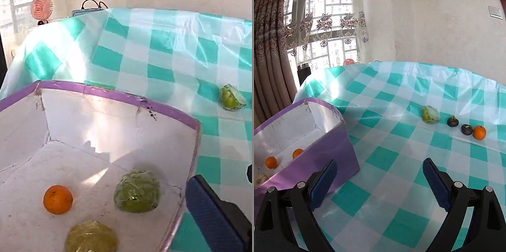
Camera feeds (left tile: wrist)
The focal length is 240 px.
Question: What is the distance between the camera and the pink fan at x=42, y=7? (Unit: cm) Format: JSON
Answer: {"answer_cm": 74.6}

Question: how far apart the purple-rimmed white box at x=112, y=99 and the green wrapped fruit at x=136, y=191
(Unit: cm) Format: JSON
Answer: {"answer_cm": 12.2}

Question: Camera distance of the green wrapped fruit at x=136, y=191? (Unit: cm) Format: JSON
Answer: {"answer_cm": 28.9}

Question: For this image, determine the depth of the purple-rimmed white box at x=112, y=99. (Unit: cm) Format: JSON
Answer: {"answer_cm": 31.5}

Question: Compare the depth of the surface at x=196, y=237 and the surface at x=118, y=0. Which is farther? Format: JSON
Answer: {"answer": "surface at x=118, y=0"}

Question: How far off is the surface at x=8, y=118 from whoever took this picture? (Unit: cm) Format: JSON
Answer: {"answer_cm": 30.9}

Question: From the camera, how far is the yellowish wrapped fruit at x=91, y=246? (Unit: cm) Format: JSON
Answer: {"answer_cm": 23.5}

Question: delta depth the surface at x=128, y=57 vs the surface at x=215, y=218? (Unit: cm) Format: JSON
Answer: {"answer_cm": 41.5}

